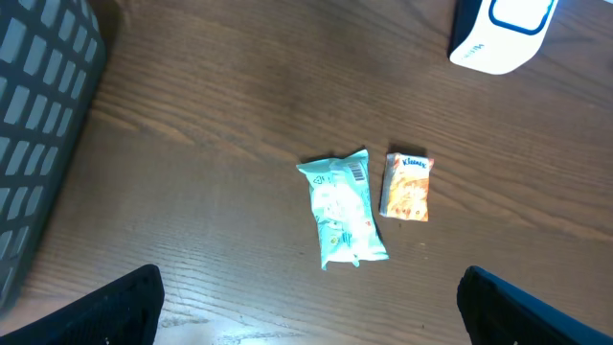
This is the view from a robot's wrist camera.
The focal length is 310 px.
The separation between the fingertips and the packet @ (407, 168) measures 11 inches.
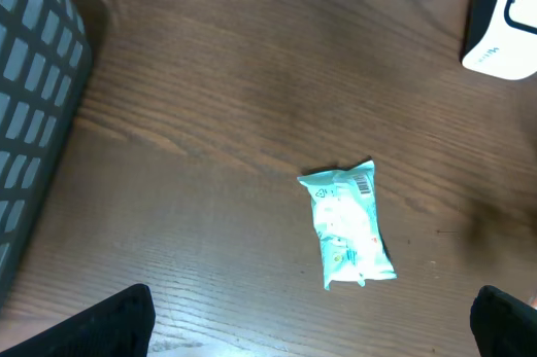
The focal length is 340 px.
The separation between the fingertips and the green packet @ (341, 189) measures 10 inches.
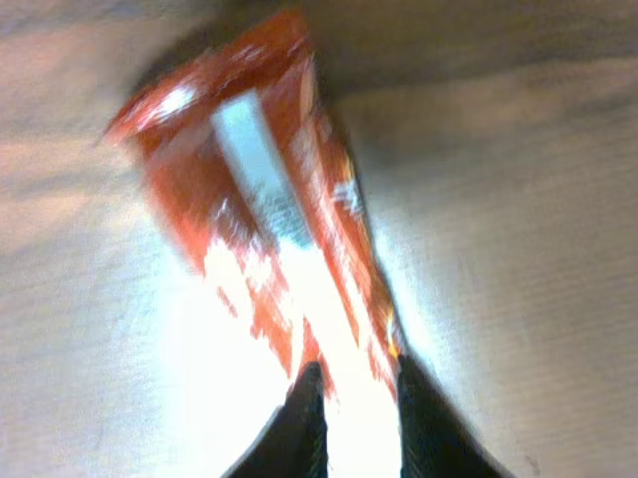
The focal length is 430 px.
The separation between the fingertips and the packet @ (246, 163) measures 2 inches.
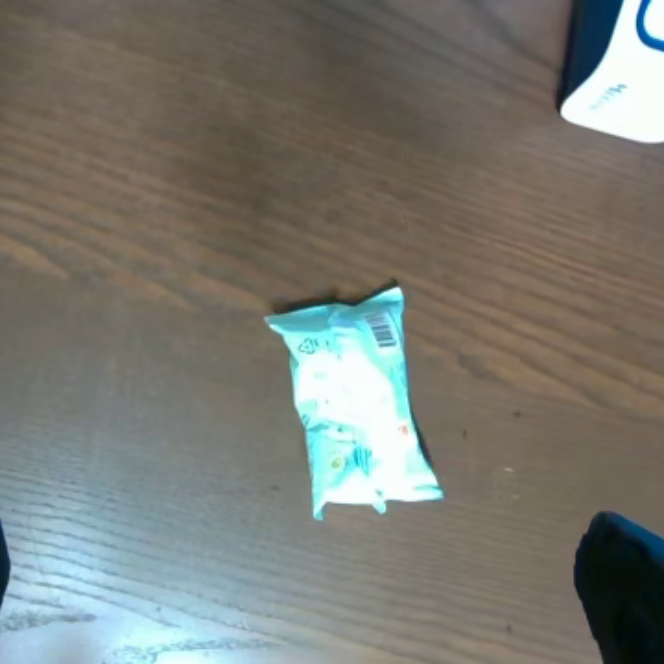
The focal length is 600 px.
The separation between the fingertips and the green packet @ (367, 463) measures 10 inches.
